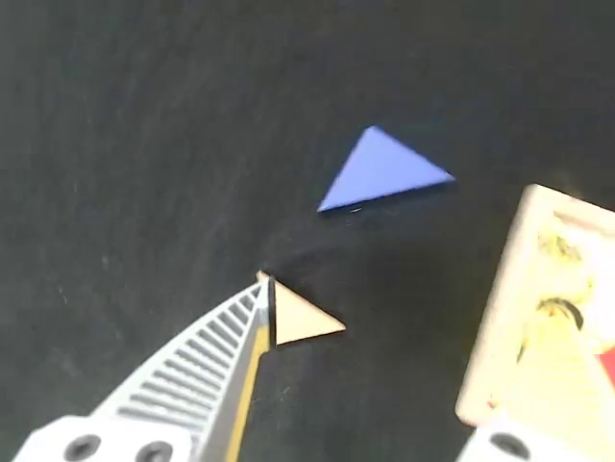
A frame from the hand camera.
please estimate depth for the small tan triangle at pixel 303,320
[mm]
203mm
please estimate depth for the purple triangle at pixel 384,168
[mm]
214mm
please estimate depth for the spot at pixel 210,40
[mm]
216mm
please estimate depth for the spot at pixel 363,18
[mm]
222mm
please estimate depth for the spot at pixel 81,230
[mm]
206mm
